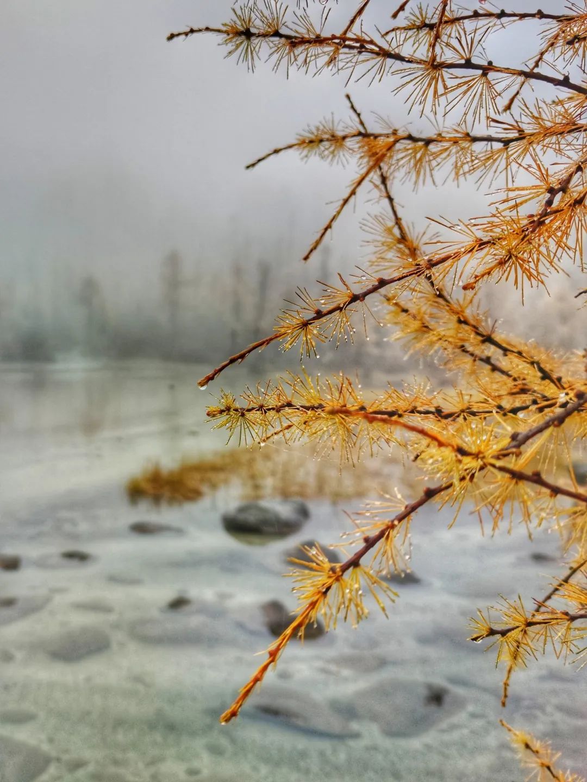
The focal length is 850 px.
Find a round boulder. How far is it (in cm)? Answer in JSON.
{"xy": [267, 518], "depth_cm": 420.1}
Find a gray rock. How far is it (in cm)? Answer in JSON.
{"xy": [406, 705], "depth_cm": 327.4}
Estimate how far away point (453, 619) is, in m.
3.693
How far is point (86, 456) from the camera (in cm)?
420.4
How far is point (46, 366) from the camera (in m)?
4.132
